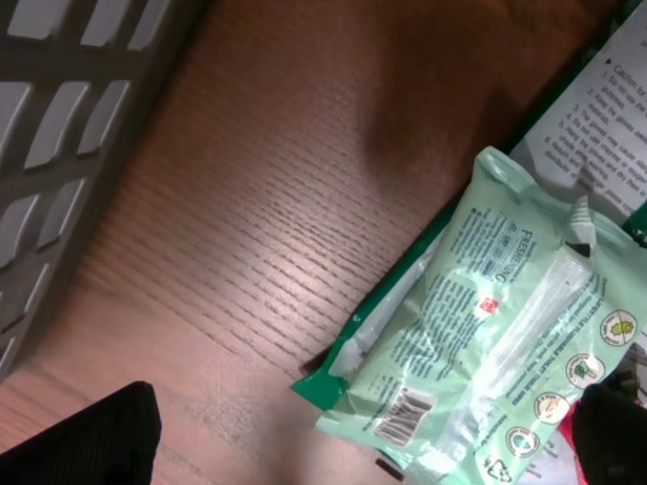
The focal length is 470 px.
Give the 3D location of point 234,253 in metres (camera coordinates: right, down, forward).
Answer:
(-0.038, 0.005, 0.209)

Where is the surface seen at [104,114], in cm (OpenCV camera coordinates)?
(-6.8, -4.0, 15.2)

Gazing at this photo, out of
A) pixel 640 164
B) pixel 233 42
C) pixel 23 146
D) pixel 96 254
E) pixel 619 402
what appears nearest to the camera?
pixel 619 402

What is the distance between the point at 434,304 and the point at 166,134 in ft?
0.429

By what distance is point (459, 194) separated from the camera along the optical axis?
18.3 centimetres

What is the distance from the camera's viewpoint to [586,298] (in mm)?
149

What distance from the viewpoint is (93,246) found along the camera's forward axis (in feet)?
0.728

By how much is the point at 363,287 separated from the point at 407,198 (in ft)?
0.142

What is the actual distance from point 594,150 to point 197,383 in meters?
0.202

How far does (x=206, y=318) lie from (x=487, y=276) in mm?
131

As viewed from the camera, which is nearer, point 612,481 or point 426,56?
point 612,481

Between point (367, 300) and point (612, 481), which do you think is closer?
point (612, 481)

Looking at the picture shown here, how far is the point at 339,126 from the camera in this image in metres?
0.186

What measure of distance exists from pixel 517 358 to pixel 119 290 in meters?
0.179

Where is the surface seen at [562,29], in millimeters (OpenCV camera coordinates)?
(86, -77, 160)

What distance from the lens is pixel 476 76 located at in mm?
170

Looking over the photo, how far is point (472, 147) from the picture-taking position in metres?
0.177

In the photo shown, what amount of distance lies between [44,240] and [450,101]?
6.00 inches

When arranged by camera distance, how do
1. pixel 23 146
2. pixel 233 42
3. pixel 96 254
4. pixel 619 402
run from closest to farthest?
1. pixel 619 402
2. pixel 23 146
3. pixel 233 42
4. pixel 96 254

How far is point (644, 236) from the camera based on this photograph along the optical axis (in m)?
0.159

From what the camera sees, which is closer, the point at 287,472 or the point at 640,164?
the point at 640,164

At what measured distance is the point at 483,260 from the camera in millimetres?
155

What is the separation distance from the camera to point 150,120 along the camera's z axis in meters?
0.200
